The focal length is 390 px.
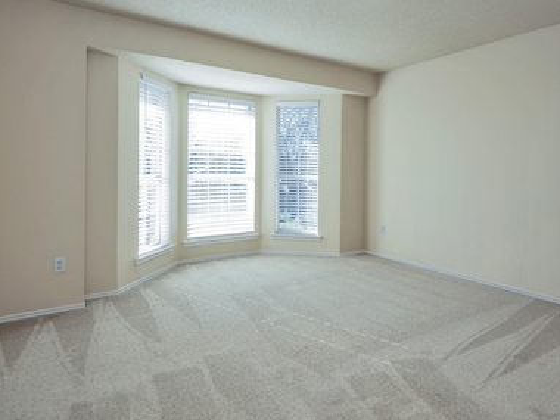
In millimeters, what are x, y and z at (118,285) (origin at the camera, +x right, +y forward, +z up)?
(-1564, 4127, -714)

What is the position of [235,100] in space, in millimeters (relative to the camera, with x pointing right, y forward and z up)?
(-615, 5519, 1572)

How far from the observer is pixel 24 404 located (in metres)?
2.33

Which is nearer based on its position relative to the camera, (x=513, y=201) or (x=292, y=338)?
(x=292, y=338)

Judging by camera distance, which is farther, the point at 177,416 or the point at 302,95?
the point at 302,95

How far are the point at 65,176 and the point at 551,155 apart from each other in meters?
4.54

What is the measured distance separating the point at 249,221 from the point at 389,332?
126 inches

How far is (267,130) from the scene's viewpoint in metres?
5.79

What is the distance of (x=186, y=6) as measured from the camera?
3402mm

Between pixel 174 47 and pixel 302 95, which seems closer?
pixel 174 47

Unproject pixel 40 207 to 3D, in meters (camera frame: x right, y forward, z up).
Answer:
(-1.98, 3.50, 0.05)

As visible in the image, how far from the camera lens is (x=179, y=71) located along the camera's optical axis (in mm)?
4428

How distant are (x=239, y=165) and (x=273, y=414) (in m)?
3.99

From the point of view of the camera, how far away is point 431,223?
4.87 meters

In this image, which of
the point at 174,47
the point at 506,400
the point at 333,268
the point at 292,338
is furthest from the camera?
the point at 333,268

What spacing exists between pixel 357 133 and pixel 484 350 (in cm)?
365

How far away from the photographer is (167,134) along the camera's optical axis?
493 centimetres

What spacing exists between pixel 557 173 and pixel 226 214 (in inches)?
160

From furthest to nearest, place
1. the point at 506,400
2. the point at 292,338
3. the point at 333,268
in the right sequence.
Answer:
the point at 333,268 > the point at 292,338 > the point at 506,400

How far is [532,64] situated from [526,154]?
92 cm

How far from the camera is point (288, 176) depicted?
581 cm

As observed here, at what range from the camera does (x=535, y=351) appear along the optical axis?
2695 mm

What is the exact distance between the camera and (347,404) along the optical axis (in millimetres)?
2171
